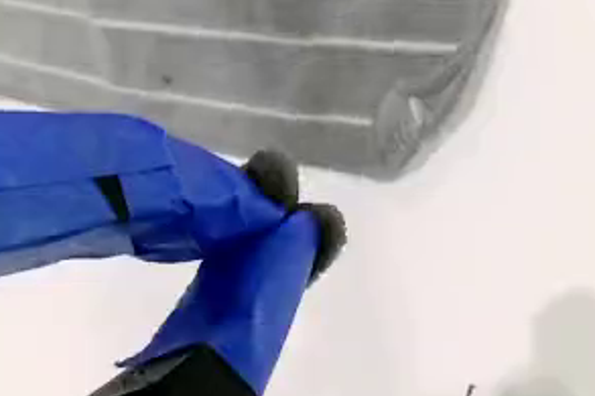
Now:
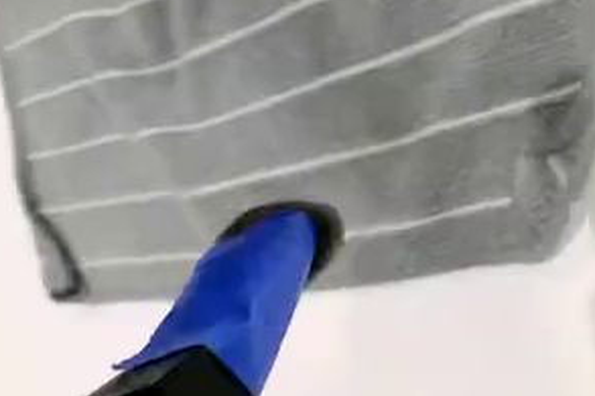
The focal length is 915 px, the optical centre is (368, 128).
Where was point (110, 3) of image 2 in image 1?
out of view
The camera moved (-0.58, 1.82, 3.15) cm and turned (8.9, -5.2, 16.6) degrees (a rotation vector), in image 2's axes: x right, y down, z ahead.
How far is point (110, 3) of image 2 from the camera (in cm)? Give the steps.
Same point in image 1: out of view, so can't triangulate
Depth by eye ≈ 37.3 cm
